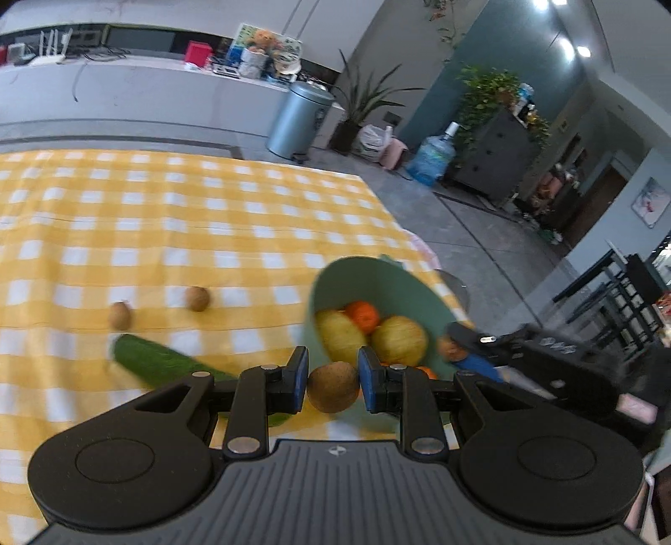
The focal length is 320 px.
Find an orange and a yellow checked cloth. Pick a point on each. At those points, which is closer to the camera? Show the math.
Orange: pixel (362, 313), depth: about 33.7 cm
Yellow checked cloth: pixel (96, 227), depth: about 27.9 cm
Compare the depths: 27.9 < 33.7
Answer: yellow checked cloth
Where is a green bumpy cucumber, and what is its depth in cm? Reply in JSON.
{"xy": [152, 362], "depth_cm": 19.7}
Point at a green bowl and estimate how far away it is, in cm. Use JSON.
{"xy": [381, 282], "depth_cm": 35.6}
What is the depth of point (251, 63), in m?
1.358
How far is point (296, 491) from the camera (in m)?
0.046
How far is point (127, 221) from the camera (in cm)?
30.8
